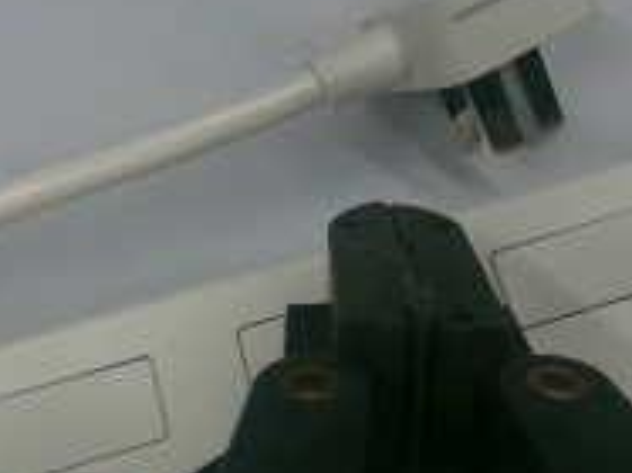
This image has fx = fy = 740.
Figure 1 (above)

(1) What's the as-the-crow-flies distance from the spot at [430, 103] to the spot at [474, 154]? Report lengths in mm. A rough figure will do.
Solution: 15 millimeters
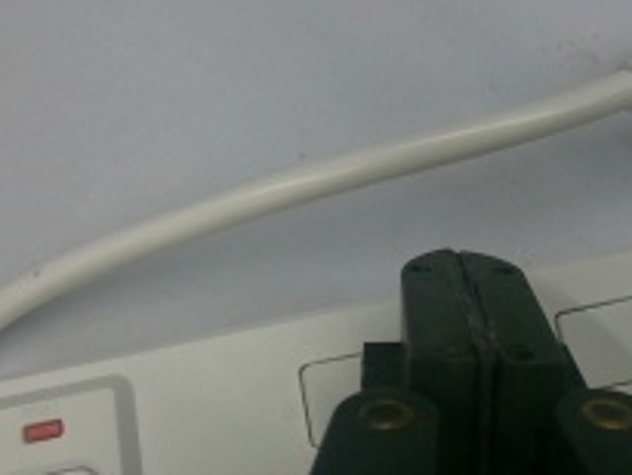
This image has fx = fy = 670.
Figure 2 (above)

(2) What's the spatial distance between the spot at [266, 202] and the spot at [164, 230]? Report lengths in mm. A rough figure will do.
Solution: 21 millimeters
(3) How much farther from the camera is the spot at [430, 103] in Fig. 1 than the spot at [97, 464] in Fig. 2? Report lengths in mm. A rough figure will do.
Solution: 44 millimeters
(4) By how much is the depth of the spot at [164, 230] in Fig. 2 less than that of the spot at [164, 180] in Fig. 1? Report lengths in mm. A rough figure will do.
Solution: 26 millimeters
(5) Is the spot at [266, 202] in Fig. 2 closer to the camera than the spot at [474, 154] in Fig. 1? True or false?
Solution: true
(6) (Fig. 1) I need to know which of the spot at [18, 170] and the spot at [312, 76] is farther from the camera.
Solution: the spot at [18, 170]
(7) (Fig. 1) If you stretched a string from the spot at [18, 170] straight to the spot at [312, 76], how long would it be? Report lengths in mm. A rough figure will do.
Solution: 69 millimeters
